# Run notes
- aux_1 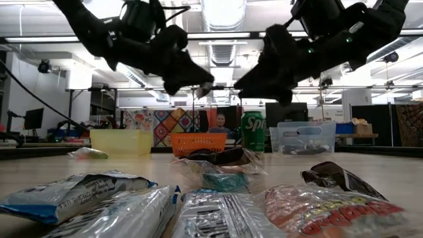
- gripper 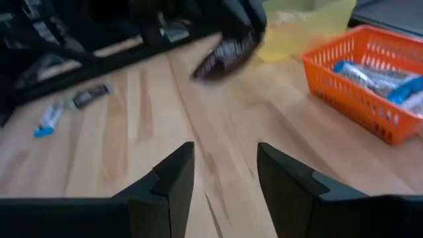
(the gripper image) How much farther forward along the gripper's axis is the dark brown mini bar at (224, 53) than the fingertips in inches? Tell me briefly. Roughly 1.6 in.
